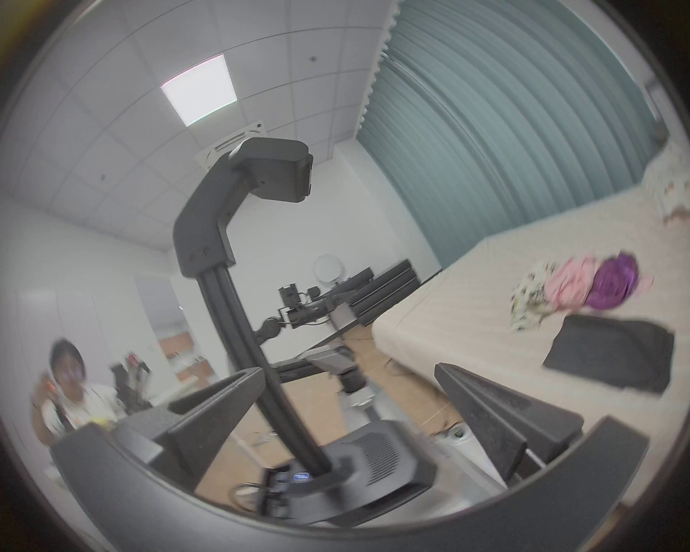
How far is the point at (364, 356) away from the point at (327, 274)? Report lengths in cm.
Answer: Approximately 159.3 centimeters
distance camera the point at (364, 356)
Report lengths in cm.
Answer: Approximately 183.7 centimeters
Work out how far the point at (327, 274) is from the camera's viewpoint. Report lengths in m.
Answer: Approximately 3.081 meters
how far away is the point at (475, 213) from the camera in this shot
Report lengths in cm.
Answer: Approximately 186.0 centimeters
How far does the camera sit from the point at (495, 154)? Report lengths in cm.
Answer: Approximately 125.8 centimeters
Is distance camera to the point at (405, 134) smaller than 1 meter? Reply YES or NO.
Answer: NO
